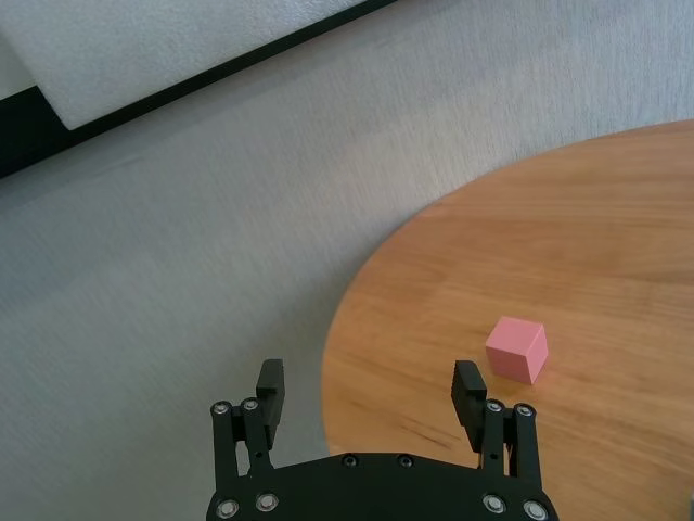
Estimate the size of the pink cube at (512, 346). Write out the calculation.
True span: about 4.3 cm
Endpoints: (487, 339), (546, 357)
Span in pixels = sqrt((546 - 487)^2 + (357 - 339)^2) = 62 px
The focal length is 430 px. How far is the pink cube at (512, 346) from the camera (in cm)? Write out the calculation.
Depth = focal length * true span / span in pixels = 430 * 4.3 / 62 = 29.8 cm
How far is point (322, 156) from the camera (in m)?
0.496
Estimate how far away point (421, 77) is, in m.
0.499
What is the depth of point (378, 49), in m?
0.470
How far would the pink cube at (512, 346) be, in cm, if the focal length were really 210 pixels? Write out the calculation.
Depth = focal length * true span / span in pixels = 210 * 4.3 / 62 = 14.6 cm
